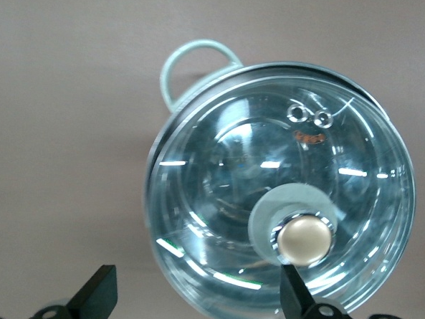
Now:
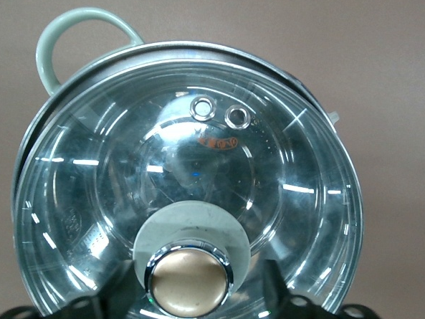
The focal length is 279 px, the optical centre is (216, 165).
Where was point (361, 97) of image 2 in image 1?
[395, 92]
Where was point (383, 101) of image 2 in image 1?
[414, 94]
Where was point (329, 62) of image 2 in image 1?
[366, 62]
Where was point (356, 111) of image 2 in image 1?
[390, 104]
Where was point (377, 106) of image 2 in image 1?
[409, 98]
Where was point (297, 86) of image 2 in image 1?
[365, 90]
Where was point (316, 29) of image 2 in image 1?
[355, 35]
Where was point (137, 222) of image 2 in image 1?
[233, 204]
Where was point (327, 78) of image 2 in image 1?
[365, 77]
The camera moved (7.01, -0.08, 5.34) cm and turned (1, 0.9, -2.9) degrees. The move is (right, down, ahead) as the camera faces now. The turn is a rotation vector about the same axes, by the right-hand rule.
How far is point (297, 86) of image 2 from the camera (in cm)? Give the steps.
Match in image 1: (365, 90)
Lens distortion: small
Corrected for the turn = (365, 90) rotated by (-1, -0.9, 2.9) degrees = (362, 103)
Shift in x = 362 - 297 = 65 px
Pixels from centre = 362 - 216 = 146 px
Depth = (focal length * move right - pixels from centre * move ahead) / shift = (279 * 7.01 - 146 * 5.34) / 65 = (1955.79 - 779.64) / 65 = 1176.15 / 65 = 18.1 cm
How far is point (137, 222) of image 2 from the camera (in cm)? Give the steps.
Match in image 1: (233, 204)
Lens distortion: small
Corrected for the turn = (233, 204) rotated by (-1, -0.9, 2.9) degrees = (227, 210)
Shift in x = 227 - 137 = 90 px
Pixels from centre = 227 - 216 = 11 px
Depth = (focal length * move right - pixels from centre * move ahead) / shift = (279 * 7.01 - 11 * 5.34) / 90 = (1955.79 - 58.74) / 90 = 1897.05 / 90 = 21.1 cm
